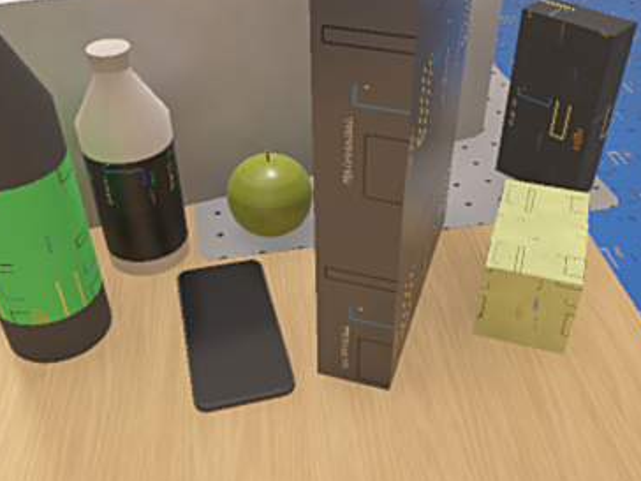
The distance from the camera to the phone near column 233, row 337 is 52.1 centimetres.
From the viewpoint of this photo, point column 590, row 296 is 56.2 centimetres away.
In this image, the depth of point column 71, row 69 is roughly 55.2 centimetres.
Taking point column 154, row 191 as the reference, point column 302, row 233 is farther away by 8.7 centimetres.
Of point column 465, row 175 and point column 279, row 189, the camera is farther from point column 465, row 175.
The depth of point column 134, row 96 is 51.2 centimetres.
